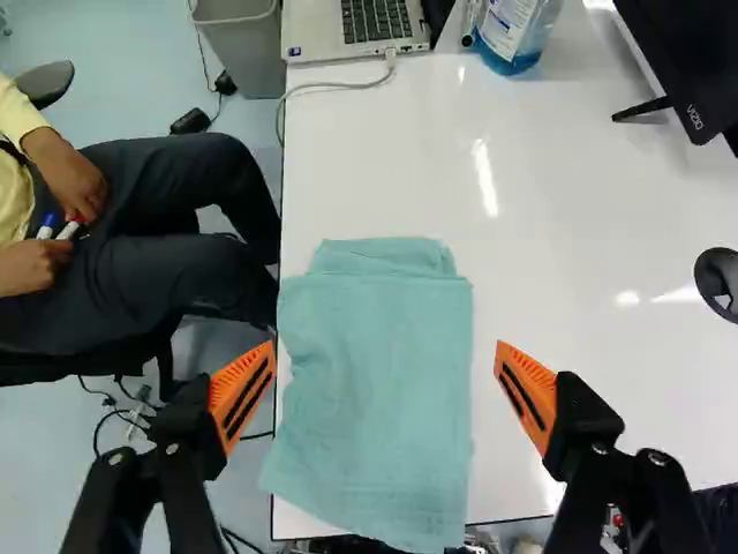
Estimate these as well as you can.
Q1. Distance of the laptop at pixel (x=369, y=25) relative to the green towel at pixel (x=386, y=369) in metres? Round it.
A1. About 0.50 meters.

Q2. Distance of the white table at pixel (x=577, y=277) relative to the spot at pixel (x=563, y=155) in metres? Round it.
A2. About 0.17 meters.

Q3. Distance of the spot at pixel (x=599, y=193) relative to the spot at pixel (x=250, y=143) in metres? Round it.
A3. About 1.48 meters.

